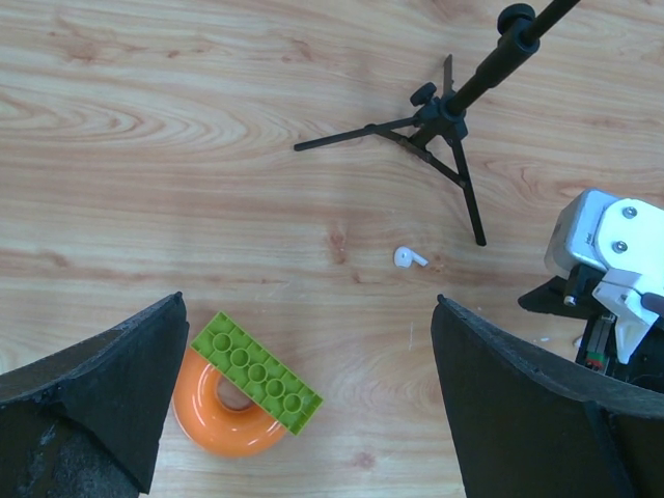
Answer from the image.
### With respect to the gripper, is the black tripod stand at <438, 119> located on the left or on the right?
Right for the black tripod stand at <438, 119>.

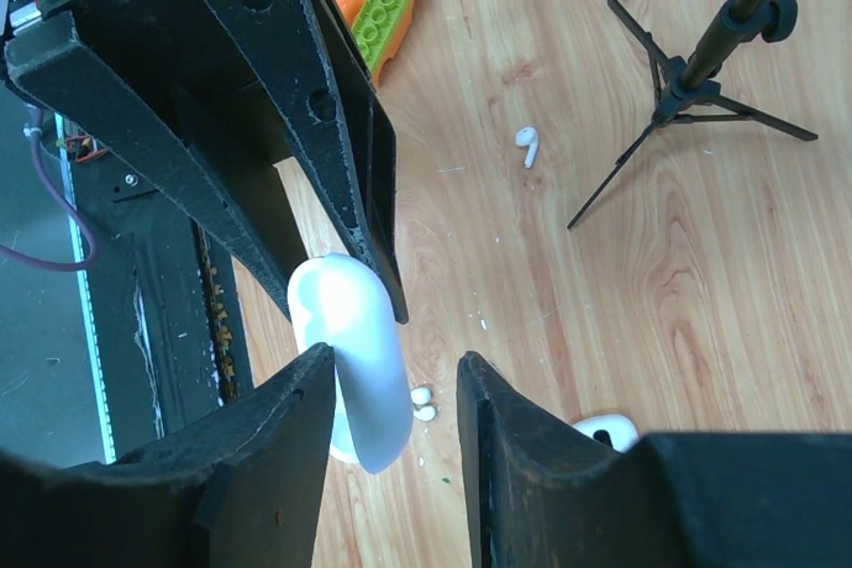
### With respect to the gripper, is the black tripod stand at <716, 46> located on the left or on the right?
Right for the black tripod stand at <716, 46>.

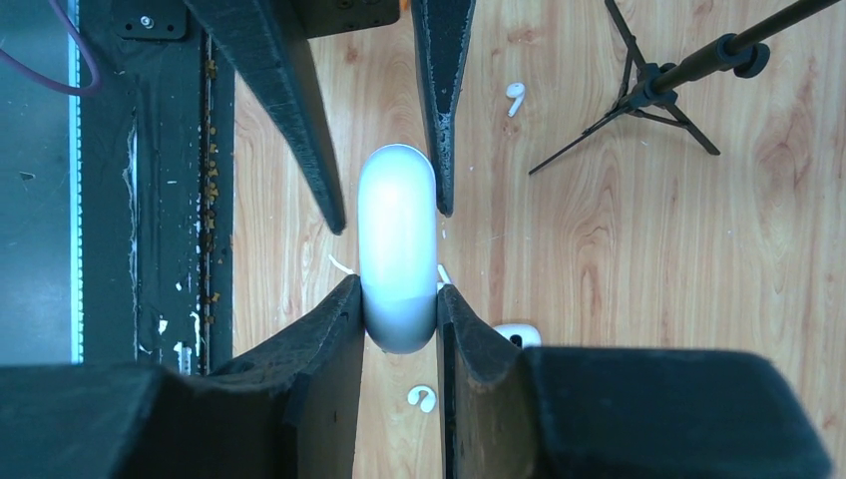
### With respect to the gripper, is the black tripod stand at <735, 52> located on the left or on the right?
Right for the black tripod stand at <735, 52>.

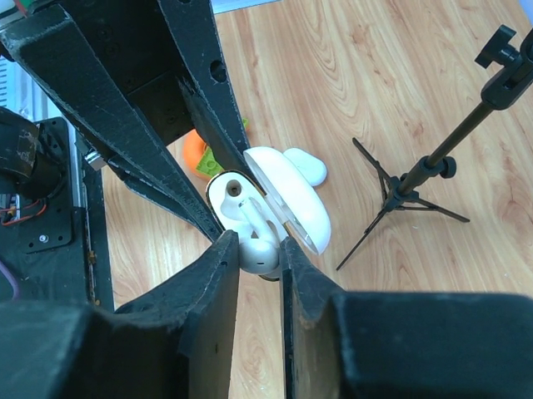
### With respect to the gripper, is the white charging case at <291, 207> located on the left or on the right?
Right for the white charging case at <291, 207>.

